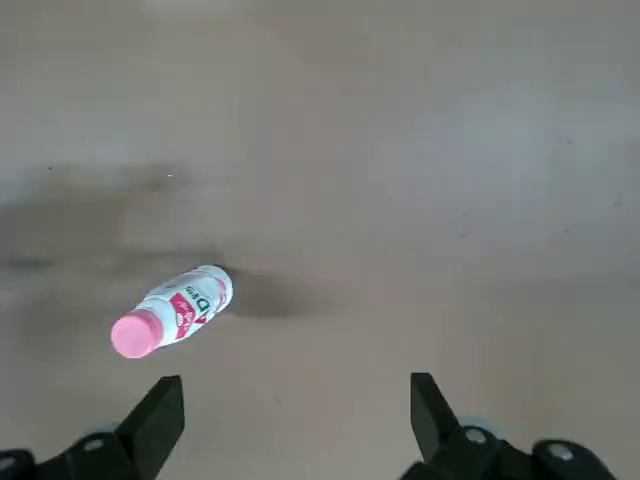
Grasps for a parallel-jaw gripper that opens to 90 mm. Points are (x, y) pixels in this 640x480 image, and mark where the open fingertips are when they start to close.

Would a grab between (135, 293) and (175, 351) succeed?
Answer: Yes

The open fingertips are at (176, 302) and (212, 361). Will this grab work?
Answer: No

